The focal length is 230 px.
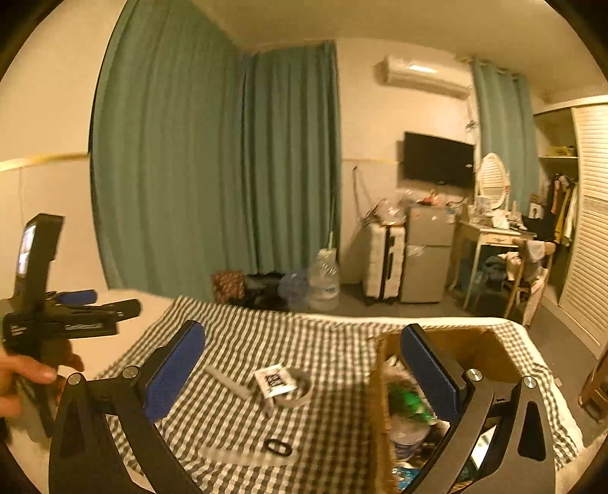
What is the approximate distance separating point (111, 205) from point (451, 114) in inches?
102.93

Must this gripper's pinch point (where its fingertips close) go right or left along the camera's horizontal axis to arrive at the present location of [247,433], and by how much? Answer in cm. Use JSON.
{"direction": "left", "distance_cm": 9.7}

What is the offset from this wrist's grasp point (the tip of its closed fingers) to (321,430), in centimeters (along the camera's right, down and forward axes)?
(2.9, 26.2, 18.7)

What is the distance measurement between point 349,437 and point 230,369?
291mm

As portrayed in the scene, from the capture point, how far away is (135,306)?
0.619 feet

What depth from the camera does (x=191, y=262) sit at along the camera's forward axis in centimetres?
139.7

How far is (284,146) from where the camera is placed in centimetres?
201.3

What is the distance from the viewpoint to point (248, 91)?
1850mm

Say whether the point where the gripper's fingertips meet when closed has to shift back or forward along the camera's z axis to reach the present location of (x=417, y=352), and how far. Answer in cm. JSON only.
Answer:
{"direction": "back", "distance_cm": 3.9}

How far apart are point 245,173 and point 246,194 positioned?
206 millimetres

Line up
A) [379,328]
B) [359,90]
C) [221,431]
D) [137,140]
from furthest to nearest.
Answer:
1. [359,90]
2. [137,140]
3. [379,328]
4. [221,431]

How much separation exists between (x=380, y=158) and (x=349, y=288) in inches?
47.42

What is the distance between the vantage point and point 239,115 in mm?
1884

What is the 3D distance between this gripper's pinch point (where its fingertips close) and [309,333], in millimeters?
457

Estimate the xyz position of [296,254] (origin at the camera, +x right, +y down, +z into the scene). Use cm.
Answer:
(-6.8, -0.5, 230.6)

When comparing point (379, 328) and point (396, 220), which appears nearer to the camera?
point (379, 328)

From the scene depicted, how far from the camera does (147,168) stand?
36.79 inches

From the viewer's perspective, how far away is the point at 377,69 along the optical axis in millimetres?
1600

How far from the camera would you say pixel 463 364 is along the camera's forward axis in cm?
34.6

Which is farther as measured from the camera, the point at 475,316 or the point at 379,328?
the point at 475,316

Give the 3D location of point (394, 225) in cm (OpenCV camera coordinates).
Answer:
(67.6, -21.5, 164.6)

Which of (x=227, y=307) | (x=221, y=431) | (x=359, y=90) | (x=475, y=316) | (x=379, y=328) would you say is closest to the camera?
(x=221, y=431)

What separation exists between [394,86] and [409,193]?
3.392 feet

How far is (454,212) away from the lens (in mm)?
1544

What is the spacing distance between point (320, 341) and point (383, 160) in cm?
180.6

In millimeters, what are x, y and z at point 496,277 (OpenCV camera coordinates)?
(1369, 163, 1239)

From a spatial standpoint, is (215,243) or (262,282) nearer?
(215,243)
